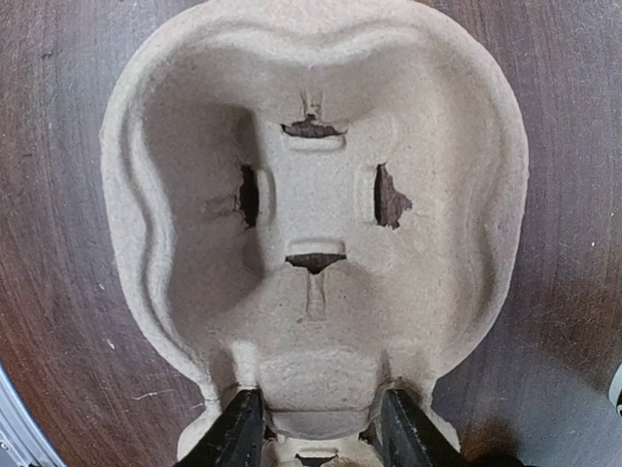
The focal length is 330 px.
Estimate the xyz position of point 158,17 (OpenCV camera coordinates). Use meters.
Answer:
(-0.059, -0.080, 0.096)

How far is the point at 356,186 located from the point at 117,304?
0.365 feet

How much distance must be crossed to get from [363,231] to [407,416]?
0.059 metres

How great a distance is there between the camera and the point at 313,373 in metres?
0.082

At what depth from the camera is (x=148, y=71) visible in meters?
0.059

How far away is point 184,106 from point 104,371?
140 millimetres

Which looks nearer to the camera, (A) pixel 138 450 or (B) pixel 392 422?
(B) pixel 392 422

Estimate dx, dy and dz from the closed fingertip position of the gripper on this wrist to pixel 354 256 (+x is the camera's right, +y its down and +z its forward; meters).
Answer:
(0.011, -0.046, 0.017)

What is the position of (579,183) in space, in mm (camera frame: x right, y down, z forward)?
(118, -21, 114)

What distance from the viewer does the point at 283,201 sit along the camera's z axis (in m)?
0.106

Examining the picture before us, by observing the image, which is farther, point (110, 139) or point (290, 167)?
point (290, 167)

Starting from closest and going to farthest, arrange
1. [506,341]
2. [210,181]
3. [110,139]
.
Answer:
1. [110,139]
2. [210,181]
3. [506,341]

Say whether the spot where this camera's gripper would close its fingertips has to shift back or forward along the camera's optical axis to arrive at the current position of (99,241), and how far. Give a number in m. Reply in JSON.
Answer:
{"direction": "forward", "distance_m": 0.025}

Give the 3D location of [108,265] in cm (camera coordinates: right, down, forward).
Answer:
(-8.7, 1.4, 11.9)

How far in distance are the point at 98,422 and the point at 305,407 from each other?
0.508ft

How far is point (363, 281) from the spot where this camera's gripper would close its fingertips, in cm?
4.2

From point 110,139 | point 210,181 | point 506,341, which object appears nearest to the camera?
point 110,139

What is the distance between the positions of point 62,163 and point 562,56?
0.713 feet

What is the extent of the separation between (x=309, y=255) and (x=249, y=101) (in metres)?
0.053

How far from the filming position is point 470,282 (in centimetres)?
7.9

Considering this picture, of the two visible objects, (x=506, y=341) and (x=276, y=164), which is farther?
(x=506, y=341)

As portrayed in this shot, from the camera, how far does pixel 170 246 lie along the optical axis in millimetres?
74

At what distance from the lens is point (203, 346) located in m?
0.081

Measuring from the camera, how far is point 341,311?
0.305ft

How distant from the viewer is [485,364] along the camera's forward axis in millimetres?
134

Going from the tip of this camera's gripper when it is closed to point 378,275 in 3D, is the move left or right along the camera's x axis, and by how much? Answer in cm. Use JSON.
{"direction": "right", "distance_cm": 1.8}

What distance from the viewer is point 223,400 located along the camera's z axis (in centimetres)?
8.2
